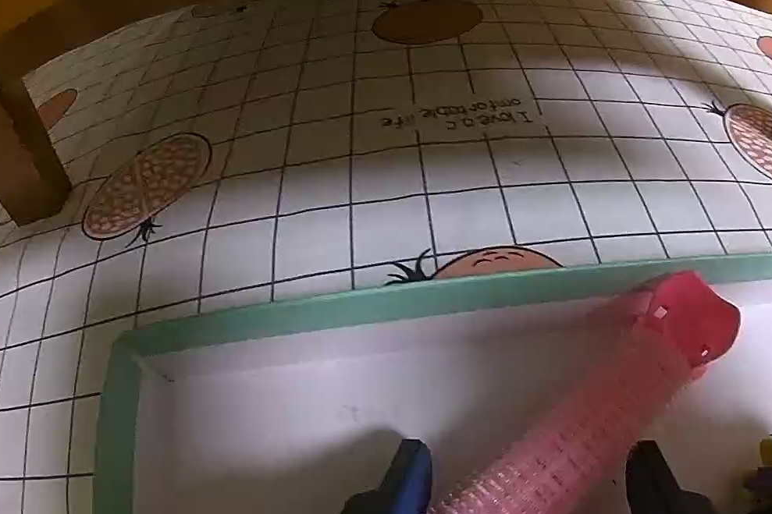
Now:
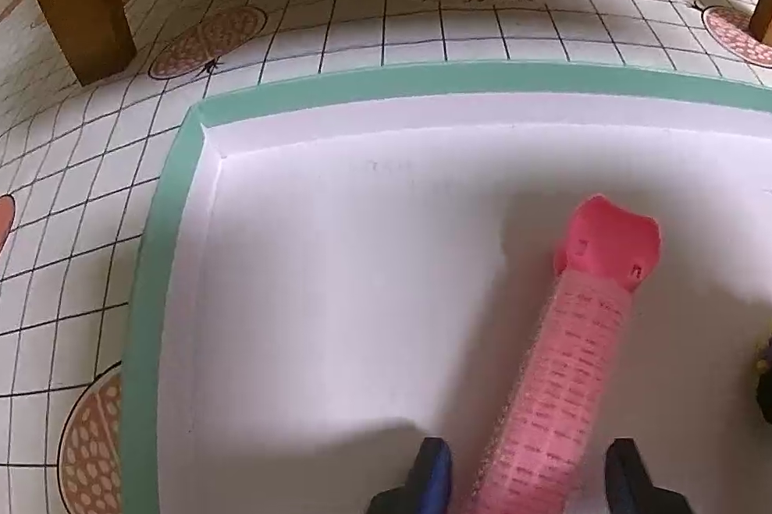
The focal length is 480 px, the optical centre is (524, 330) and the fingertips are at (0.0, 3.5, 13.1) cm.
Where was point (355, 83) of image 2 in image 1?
[315, 311]
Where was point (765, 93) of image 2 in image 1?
out of view
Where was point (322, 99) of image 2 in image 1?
[277, 328]
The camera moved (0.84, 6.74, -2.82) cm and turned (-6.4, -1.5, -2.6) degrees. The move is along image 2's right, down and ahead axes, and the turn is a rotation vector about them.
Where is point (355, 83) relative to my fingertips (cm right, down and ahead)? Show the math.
Match in image 1: (315, 311)
Lens distortion: too large to triangulate
Depth ≈ 14.8 cm
Right of the camera ≈ -6.1 cm
Down from the camera ≈ -8.8 cm
Offset = (right, down, depth) − fingertips = (-6.1, -8.8, 14.8) − (0.0, 3.5, 13.1) = (-6.1, -12.3, 1.7) cm
Between the fingers? no
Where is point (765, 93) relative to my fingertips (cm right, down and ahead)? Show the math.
Match in image 1: out of view, so can't triangulate
Depth ≈ 17.7 cm
Right of the camera ≈ 10.8 cm
Down from the camera ≈ -10.7 cm
Offset = (right, down, depth) − fingertips = (10.8, -10.7, 17.7) − (0.0, 3.5, 13.1) = (10.8, -14.2, 4.6) cm
Between the fingers? no
